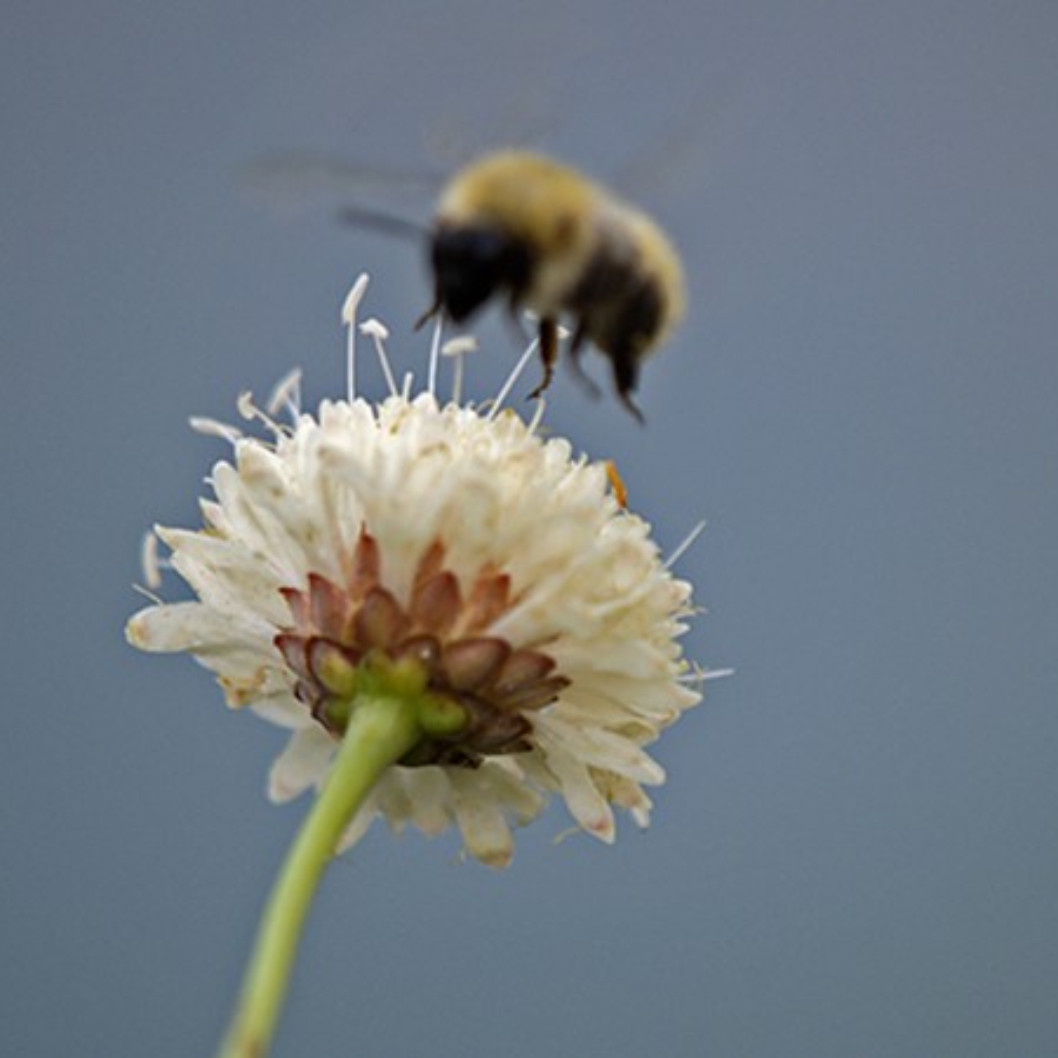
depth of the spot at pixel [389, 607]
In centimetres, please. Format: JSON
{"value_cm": 14}
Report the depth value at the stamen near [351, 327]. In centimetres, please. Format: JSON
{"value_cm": 15}
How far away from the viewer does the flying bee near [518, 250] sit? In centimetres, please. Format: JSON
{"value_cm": 13}
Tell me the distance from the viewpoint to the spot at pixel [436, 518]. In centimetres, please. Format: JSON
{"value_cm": 14}
